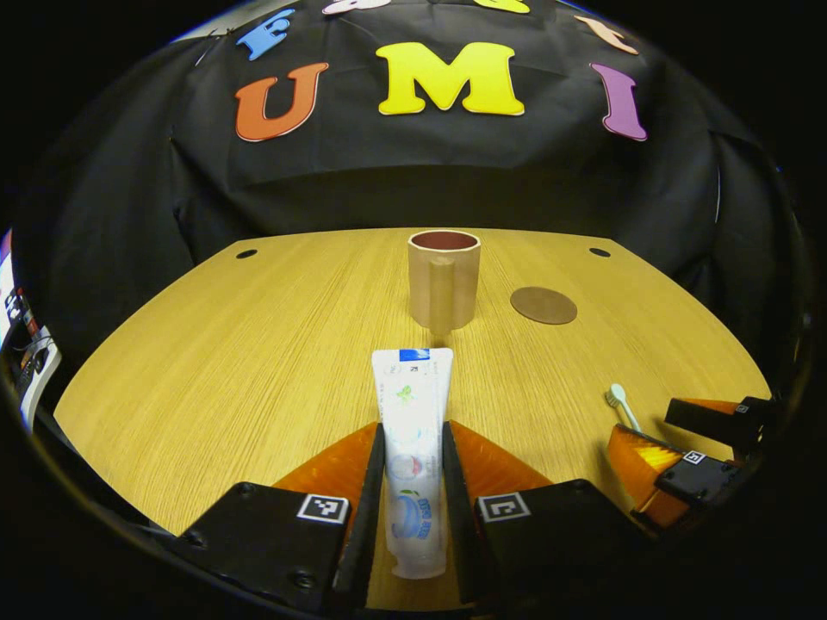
1. In a camera coordinate system whose z axis points into the scene, would the beige cup sit at a lower z than the white toothpaste tube?
No.
2. After a vertical flip of this frame, where would the round coaster @ column 538, row 302 appear: right or left?
Right.
3. With depth measured from the camera, does `depth(the white toothpaste tube) < depth(the beige cup)` hold?
Yes.
4. If this picture were rotated 90 degrees clockwise, which of the white toothpaste tube or the beige cup would be further left?
The white toothpaste tube.
